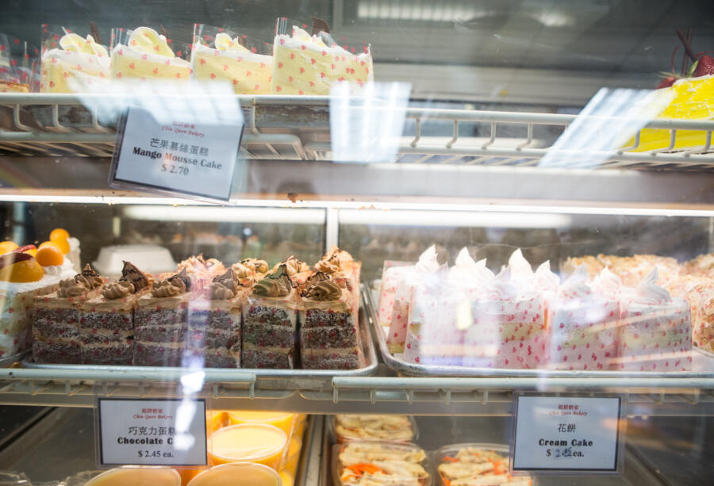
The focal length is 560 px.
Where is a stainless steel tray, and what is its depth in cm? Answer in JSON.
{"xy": [260, 373], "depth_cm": 47.4}
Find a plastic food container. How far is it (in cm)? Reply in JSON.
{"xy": [382, 454], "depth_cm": 65.9}
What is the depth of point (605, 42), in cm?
67.6
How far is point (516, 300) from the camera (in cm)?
51.5
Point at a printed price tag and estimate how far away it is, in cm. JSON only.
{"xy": [176, 154], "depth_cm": 44.1}
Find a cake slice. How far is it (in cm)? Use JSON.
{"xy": [270, 323], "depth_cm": 50.5}
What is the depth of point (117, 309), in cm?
50.6
